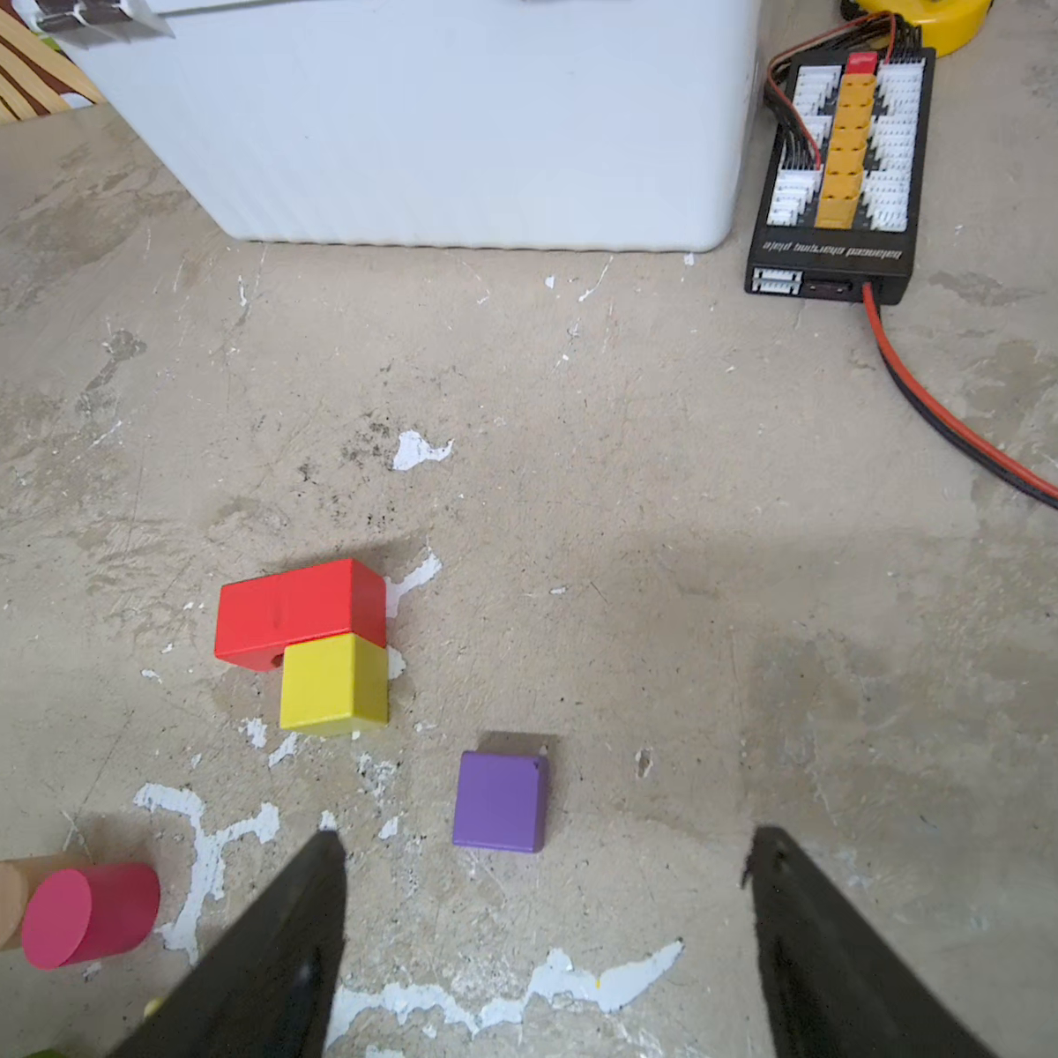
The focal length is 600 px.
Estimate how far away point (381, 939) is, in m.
0.21
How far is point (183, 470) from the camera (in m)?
0.32
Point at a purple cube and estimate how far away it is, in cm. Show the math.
Location: (502, 784)
Endpoints: (456, 797), (545, 805)
Apparent size = sqrt((545 - 456)^2 + (805 - 797)^2) = 89 px
Actual size: about 3.2 cm
Distance from the camera = focal length * actual size / apparent size = 600 * 3.2 / 89 = 21.6 cm
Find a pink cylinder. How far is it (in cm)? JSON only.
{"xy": [90, 916], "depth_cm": 21.0}
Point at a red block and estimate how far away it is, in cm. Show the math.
Location: (325, 600)
Endpoints: (216, 633), (385, 598)
Apparent size = sqrt((385 - 216)^2 + (633 - 598)^2) = 173 px
Actual size: about 6.8 cm
Distance from the camera = focal length * actual size / apparent size = 600 * 6.8 / 173 = 23.6 cm
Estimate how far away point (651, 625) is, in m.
0.23
